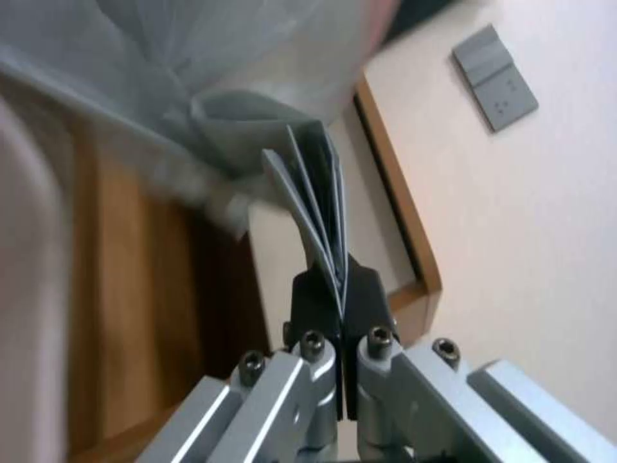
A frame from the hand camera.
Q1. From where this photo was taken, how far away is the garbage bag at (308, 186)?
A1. 12.2cm.

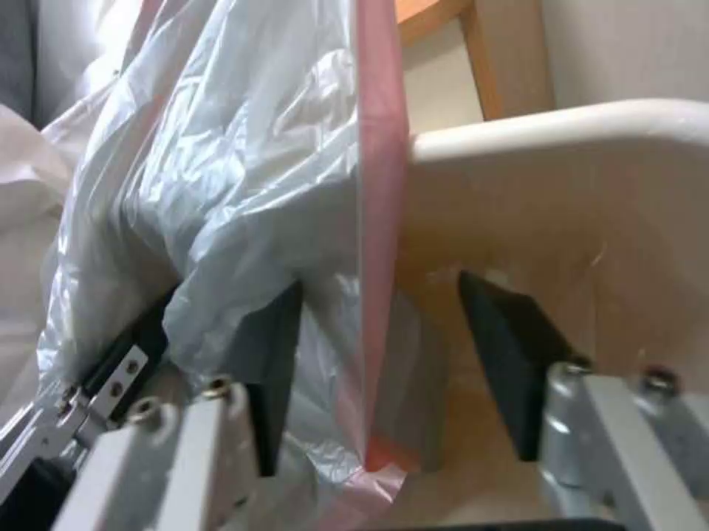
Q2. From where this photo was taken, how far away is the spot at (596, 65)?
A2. 54.7cm.

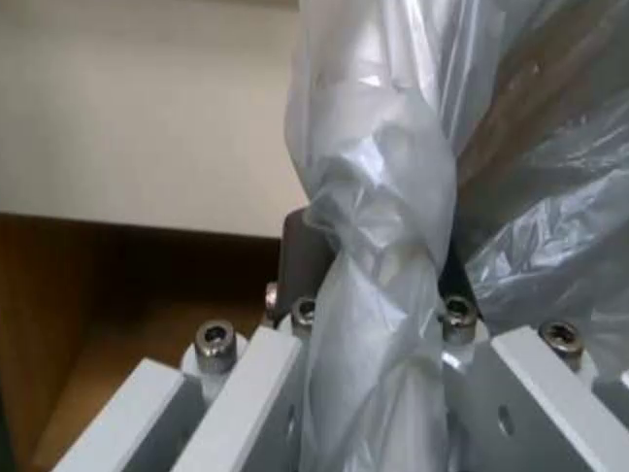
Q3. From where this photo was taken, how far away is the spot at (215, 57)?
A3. 29.7cm.

